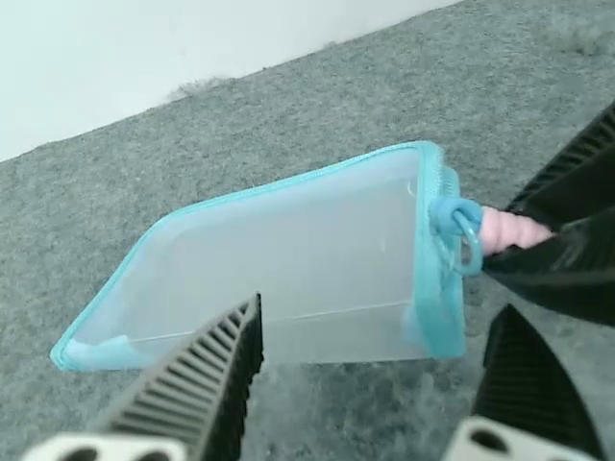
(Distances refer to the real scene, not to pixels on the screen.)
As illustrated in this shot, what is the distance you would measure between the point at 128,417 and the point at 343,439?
0.157m

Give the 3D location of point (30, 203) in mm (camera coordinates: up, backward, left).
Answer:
(25, -370, 234)

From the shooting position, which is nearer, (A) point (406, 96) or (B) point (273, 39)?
(A) point (406, 96)

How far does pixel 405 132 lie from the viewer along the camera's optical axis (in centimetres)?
36.3

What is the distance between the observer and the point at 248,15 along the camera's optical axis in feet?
1.401

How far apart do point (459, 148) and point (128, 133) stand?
305 millimetres

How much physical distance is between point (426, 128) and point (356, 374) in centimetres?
22.0

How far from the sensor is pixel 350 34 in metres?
0.483

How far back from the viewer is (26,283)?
0.310m

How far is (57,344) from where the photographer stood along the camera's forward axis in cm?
25.1

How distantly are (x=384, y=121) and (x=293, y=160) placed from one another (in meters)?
0.089

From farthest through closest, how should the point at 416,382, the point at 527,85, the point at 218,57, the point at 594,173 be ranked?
1. the point at 218,57
2. the point at 527,85
3. the point at 416,382
4. the point at 594,173

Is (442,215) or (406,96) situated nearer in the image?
(442,215)

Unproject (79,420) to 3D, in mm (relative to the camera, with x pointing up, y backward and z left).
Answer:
(-103, -238, 124)

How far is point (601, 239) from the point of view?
9.6cm

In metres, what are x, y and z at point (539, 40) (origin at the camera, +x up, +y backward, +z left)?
(0.186, -0.423, -0.227)

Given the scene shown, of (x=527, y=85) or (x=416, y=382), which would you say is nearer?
(x=416, y=382)

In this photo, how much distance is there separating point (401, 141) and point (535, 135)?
0.100m

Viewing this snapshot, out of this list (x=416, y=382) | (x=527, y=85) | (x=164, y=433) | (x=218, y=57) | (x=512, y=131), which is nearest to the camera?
(x=164, y=433)

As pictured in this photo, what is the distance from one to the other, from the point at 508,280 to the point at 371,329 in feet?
0.192

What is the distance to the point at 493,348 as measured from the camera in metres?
0.099

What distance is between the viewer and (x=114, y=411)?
80 mm

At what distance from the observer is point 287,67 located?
0.466m
